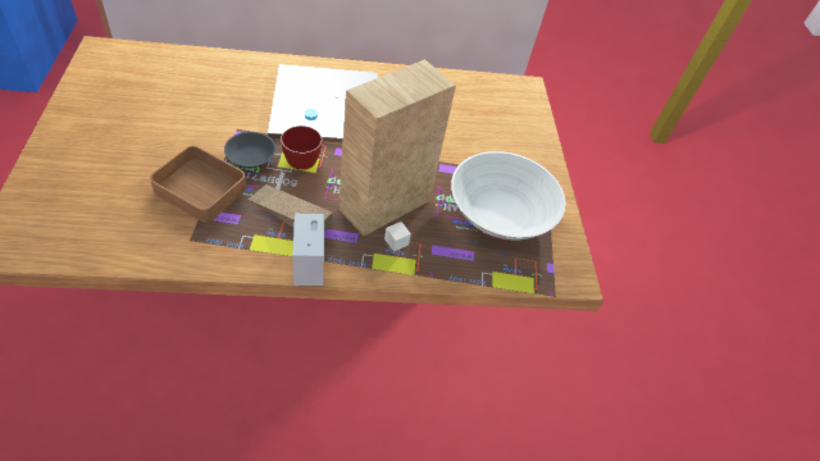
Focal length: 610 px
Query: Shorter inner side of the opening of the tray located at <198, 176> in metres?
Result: 0.09
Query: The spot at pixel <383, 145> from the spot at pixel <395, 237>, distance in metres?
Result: 0.15
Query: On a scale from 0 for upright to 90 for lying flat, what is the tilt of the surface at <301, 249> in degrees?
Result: 88
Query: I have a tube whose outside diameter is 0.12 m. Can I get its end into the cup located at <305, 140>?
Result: No.
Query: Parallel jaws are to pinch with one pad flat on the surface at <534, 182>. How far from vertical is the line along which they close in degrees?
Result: 52
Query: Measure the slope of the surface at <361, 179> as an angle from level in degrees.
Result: 90
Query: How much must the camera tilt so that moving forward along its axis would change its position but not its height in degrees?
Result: 50
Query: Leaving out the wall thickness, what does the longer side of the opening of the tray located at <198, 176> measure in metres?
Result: 0.10
